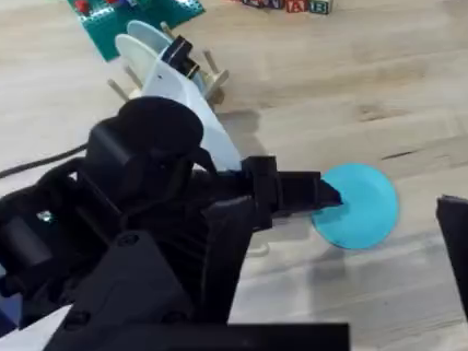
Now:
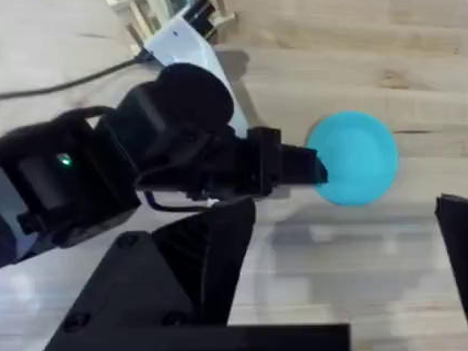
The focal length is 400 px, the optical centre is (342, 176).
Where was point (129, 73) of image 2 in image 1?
hidden
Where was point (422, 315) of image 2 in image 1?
[450, 329]
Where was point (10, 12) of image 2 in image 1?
[30, 133]
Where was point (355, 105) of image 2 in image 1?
[340, 143]
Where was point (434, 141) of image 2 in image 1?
[421, 159]
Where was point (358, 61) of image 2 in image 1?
[334, 104]
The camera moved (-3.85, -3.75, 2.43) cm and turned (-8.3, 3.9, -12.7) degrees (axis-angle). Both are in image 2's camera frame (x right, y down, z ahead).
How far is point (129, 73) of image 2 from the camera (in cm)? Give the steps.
Match in image 1: hidden, so can't triangulate
Depth ≈ 47.5 cm
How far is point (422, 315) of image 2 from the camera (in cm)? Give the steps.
Match in image 1: (450, 329)
Lens distortion: small
Corrected for the turn = (450, 329) rotated by (8.3, -3.9, 12.7) degrees = (389, 280)
Parallax in y = 280 − 315 = -35 px
Pixels from centre = 280 − 176 = 104 px
Depth = (focal length × move down − pixels from centre × move ahead) / parallax = (400 × (-3.75) − 104 × 2.43) / (-35) = (-1500 − 252.72) / (-35) = -1752.72 / (-35) = 50.1 cm
